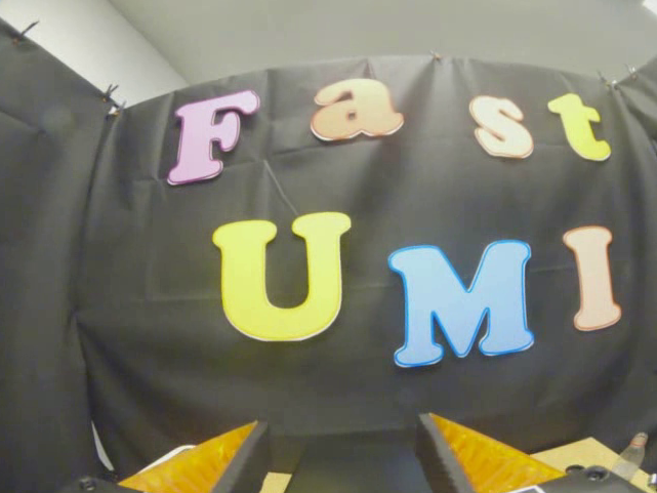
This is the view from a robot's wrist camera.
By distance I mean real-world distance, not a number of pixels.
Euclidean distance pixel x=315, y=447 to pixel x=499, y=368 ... 483 mm
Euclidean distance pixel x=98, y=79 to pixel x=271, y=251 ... 1686 mm
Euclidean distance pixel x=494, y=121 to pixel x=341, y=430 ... 1037 mm
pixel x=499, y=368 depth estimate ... 668 mm
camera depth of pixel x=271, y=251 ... 812 mm
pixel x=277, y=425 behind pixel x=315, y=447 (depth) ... 141 mm
